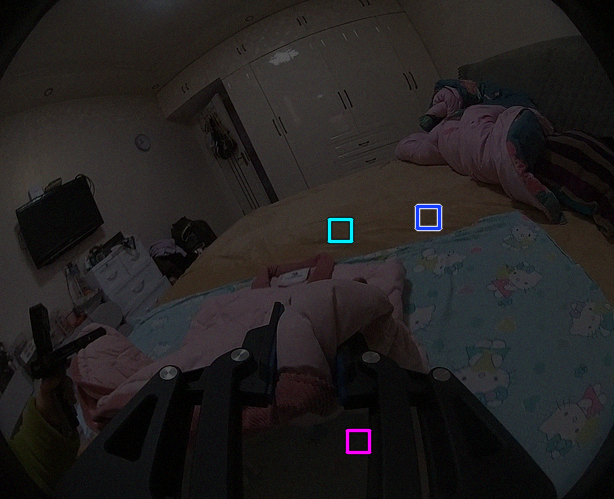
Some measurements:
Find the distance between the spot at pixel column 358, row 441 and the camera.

That's 21.3cm.

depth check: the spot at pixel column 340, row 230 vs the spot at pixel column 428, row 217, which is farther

The spot at pixel column 340, row 230 sits farther back.

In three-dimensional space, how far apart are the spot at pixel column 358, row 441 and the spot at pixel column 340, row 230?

approx 69.4cm

